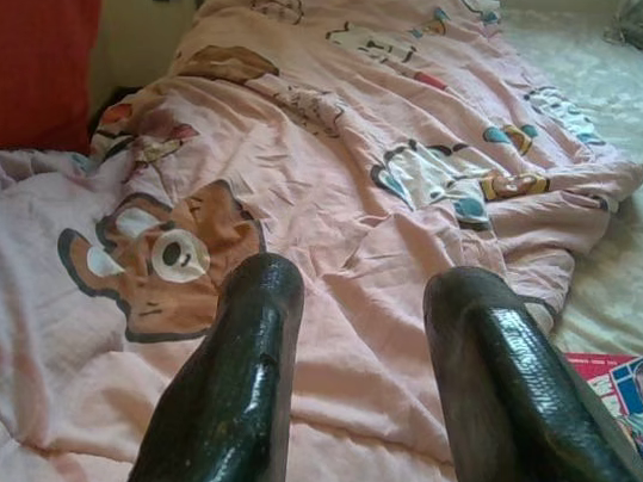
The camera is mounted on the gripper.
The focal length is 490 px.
Input: As seen in the photo, which lies farther from the camera: the point at (245, 129) or the blanket located at (339, 189)?
Output: point at (245, 129)
Input: depth from camera for the point at (642, 55)
Report lengths in centimetres. Digits only.
Output: 112.1
Input: How far does the point at (371, 364) lie from the point of view of this shot? Report lengths in centimetres. Digits only.
Output: 31.2
Input: From the viewpoint of this shot, is the point at (96, 334) under 20cm away? Answer yes or no.
Output: No
Input: Estimate how far from the lens the point at (192, 160) is. Report lengths in centimetres. Digits only.
Output: 55.4
Input: Which object, the point at (180, 209) or the point at (462, 439), has more distance to the camera?
Output: point at (180, 209)
Input: How far is the blanket located at (339, 189) to the point at (371, 364)? Report lengths in centimetres. Digits only.
Output: 27.4
